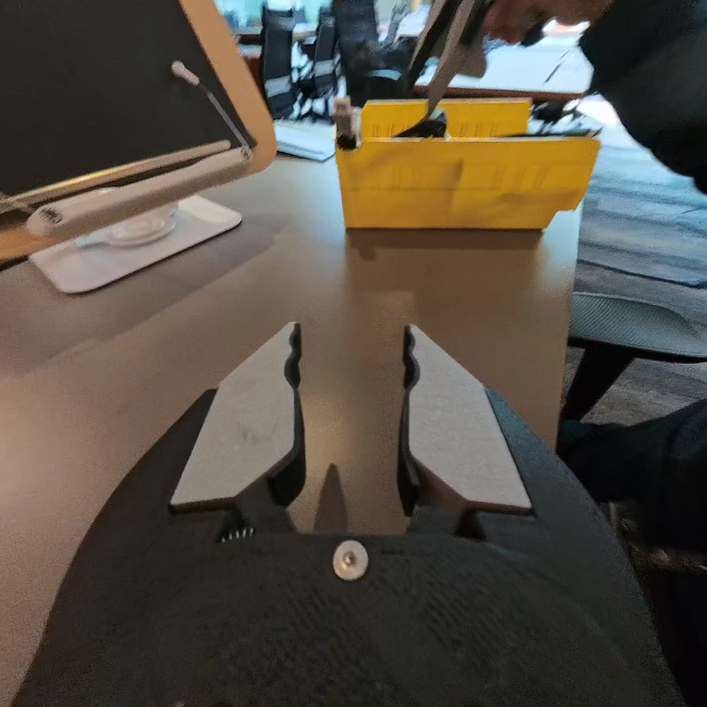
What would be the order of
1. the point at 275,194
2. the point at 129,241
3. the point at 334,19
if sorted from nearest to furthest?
the point at 129,241, the point at 275,194, the point at 334,19

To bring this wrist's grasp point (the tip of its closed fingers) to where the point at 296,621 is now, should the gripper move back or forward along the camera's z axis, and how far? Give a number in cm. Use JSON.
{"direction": "back", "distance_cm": 10.9}

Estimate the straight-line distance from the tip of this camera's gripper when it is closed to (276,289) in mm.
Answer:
188

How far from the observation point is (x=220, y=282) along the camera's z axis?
12.72 inches

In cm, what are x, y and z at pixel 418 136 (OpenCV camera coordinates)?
(7.8, -26.0, 35.4)

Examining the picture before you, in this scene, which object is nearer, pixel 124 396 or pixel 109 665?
pixel 109 665

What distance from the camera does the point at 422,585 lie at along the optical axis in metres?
0.047

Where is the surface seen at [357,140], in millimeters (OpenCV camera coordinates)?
(4, -233, 324)

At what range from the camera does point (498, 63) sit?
186.2 centimetres

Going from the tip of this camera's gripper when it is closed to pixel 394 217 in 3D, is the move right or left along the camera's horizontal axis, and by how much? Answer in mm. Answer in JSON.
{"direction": "right", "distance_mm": 53}

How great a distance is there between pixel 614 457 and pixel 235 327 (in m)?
0.373

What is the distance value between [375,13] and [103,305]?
2.586 metres

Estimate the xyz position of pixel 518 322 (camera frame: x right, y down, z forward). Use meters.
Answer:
(0.153, -0.029, 0.275)

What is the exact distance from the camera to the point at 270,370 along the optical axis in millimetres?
100

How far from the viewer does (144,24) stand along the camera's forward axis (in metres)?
0.276

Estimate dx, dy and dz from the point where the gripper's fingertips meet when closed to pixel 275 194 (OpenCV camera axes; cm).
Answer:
(-12.6, -24.3, 32.8)

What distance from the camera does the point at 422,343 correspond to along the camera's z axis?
0.116 metres

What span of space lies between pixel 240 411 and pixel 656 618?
29.2 cm

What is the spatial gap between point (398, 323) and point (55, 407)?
279 mm

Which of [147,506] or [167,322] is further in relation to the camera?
[167,322]

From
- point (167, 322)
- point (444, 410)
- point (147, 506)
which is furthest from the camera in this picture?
point (167, 322)

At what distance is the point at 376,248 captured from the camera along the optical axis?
1.203 ft

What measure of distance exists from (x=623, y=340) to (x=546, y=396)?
21.2 cm

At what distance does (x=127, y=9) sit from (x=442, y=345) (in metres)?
0.413

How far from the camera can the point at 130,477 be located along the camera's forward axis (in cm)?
6.7

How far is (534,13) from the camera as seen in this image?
283 mm

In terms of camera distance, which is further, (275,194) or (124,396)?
(275,194)
